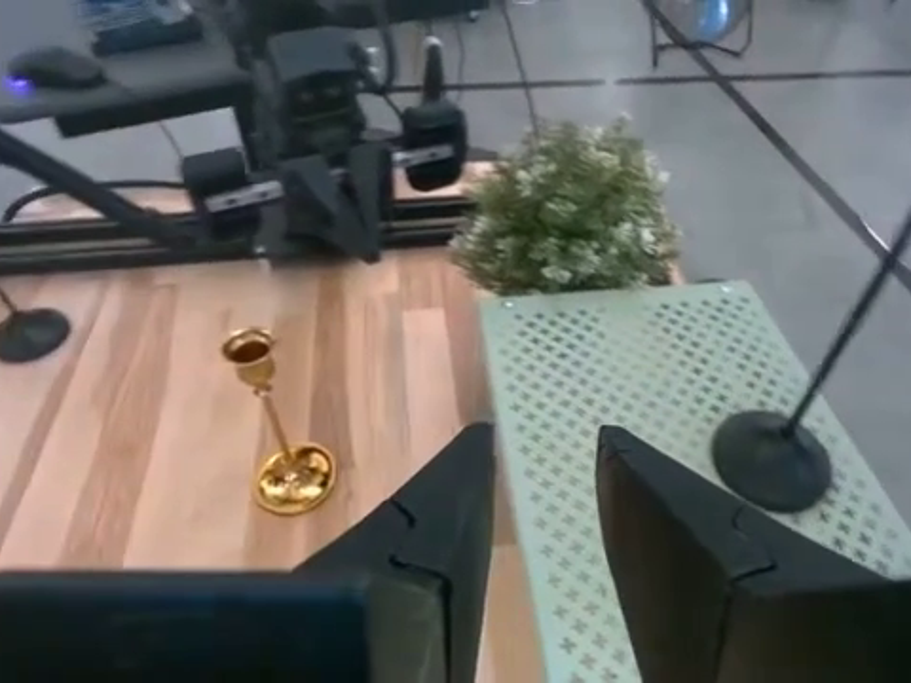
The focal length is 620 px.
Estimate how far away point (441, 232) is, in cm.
71.5
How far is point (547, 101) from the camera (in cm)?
280.3
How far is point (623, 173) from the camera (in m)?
0.473
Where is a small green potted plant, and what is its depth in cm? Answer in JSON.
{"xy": [570, 230], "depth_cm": 47.4}
